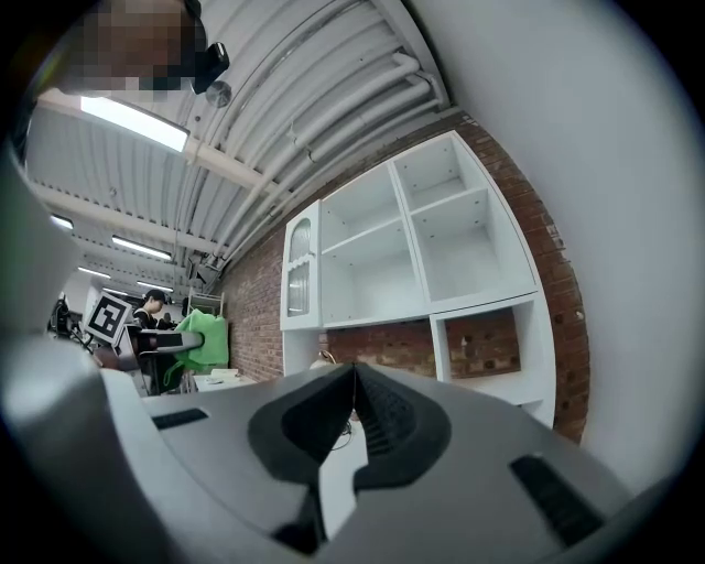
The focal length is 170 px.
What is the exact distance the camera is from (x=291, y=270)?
85.0cm

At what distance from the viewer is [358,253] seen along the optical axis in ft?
2.532

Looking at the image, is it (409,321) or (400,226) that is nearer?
(400,226)

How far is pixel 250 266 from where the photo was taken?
2.264 meters

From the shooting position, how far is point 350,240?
0.659m

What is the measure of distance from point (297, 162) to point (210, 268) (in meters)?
3.191

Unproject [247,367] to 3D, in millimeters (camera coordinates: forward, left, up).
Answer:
(1751, 1364, -1093)

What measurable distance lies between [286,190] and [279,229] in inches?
21.92

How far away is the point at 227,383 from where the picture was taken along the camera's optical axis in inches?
51.87

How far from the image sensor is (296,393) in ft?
0.209

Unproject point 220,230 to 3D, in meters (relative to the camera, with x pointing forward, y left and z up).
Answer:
(2.579, 2.541, 0.952)

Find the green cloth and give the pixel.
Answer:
(203,337)

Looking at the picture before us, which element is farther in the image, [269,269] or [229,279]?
[229,279]

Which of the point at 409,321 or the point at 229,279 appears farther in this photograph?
the point at 229,279

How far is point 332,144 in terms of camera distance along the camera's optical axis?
1.055 m

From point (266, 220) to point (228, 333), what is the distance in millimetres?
2077

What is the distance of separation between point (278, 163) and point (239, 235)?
135.9 cm

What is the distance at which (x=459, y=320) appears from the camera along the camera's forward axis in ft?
2.038
